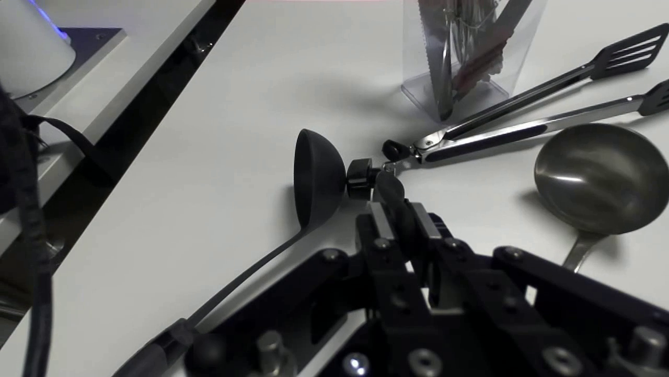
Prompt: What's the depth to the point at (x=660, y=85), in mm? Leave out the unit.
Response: 341

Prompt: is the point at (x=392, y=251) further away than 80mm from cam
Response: yep

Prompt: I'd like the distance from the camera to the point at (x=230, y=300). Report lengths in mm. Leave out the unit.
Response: 294

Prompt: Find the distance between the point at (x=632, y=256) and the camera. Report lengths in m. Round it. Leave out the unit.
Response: 0.28

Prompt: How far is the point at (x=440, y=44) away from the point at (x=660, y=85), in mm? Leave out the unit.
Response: 212

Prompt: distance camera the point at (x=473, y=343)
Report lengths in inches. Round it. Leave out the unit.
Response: 3

